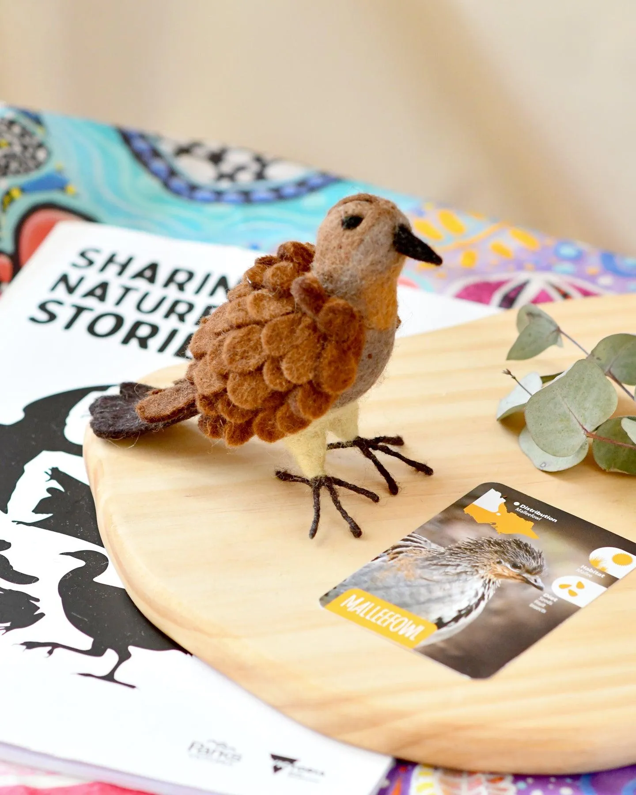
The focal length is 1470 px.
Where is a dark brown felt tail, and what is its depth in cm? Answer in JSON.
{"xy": [141, 409], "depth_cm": 56.9}
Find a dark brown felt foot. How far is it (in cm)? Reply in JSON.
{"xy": [386, 451], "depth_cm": 57.5}
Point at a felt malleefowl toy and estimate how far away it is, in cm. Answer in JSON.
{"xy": [293, 350], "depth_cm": 50.9}
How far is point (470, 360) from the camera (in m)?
0.651
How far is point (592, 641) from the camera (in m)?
0.504
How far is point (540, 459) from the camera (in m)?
0.583
